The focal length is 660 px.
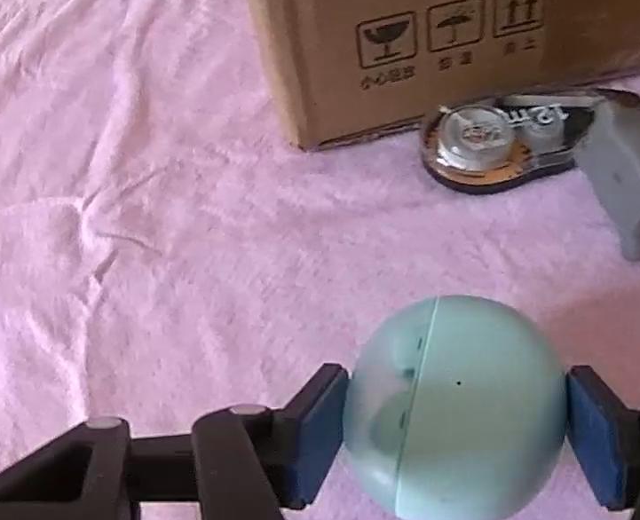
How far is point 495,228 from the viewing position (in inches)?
8.23

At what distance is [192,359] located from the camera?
0.646ft

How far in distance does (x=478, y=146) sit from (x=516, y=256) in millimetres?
40

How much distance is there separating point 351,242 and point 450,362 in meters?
0.082

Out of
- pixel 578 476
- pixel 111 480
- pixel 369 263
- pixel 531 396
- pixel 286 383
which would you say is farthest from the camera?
pixel 369 263

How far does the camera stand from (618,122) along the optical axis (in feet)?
0.573

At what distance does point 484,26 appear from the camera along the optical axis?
8.24 inches

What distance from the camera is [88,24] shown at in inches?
12.66

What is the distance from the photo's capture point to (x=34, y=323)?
0.696 ft

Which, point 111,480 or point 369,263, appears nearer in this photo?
point 111,480

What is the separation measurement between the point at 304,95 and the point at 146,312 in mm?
87

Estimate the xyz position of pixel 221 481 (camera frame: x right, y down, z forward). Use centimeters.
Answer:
(-1.4, 3.0, 8.6)

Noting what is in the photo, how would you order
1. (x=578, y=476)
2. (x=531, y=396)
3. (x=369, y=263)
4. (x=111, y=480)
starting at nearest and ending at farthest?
(x=111, y=480) < (x=531, y=396) < (x=578, y=476) < (x=369, y=263)

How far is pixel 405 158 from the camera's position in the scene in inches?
9.12

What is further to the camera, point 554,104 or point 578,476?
point 554,104

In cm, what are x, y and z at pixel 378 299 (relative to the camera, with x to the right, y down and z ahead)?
(1.8, 1.2, 20.0)

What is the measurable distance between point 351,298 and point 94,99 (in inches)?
6.32

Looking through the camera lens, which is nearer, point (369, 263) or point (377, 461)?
point (377, 461)

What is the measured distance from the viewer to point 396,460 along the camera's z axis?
0.135 meters

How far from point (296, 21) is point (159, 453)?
136mm

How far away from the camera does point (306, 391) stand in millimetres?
140

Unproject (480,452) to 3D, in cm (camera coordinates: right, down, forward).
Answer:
(3.2, 4.0, 13.1)

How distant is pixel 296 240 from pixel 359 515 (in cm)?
9.2
